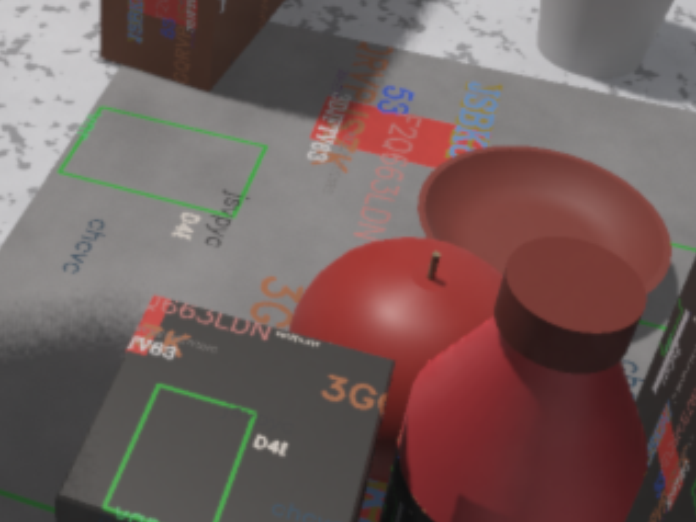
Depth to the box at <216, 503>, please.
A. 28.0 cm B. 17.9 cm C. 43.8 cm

A

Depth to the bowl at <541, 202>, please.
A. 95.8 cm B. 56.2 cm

B

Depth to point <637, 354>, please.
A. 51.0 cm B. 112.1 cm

A

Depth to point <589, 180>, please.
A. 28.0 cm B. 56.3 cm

B

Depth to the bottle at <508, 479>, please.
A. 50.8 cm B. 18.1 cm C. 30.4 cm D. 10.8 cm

C

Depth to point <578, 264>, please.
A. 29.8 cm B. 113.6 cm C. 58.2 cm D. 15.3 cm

A

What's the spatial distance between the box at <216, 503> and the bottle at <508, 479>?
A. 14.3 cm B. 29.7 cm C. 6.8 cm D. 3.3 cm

C

